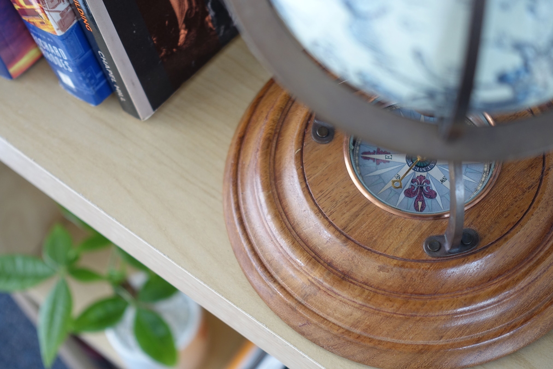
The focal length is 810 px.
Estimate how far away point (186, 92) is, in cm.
51.2
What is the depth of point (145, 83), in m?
0.477
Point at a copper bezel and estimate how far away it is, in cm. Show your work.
Pixel: (412, 216)
Endpoints: (357, 189), (500, 167)
Size in the image = sqrt((500 - 357)^2 + (189 - 167)^2) = 145 px
Actual size ≈ 7.4 cm
Distance from the camera = focal length * actual size / size in the image = 810 * 7.4 / 145 = 41.3 cm
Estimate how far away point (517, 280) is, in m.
0.400
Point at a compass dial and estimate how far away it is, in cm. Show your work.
Pixel: (414, 177)
Endpoints: (349, 169), (490, 186)
Size in the image = sqrt((490 - 349)^2 + (186 - 169)^2) = 142 px
Actual size ≈ 7.3 cm
Distance from the camera = focal length * actual size / size in the image = 810 * 7.3 / 142 = 41.6 cm
